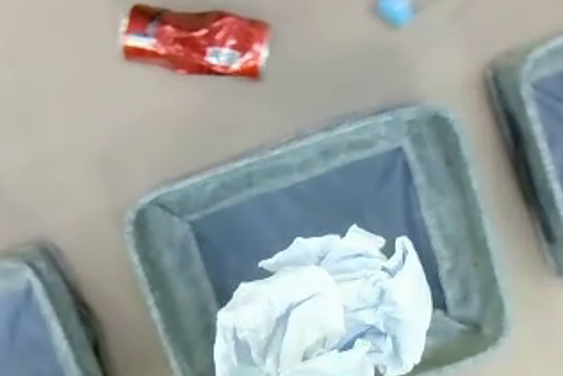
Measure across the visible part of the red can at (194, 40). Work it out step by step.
True span: about 5.1 cm
Endpoints: (192, 72), (197, 13)
Apparent span = sqrt((197 - 192)^2 + (72 - 13)^2) = 59 px
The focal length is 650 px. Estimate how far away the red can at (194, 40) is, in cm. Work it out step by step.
Distance from the camera = focal length * true span / apparent span = 650 * 5.1 / 59 = 56.2 cm
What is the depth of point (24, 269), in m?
0.515
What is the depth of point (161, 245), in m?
0.576
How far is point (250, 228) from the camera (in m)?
0.587
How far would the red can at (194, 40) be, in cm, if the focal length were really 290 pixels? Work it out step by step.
Distance from the camera = focal length * true span / apparent span = 290 * 5.1 / 59 = 25.1 cm
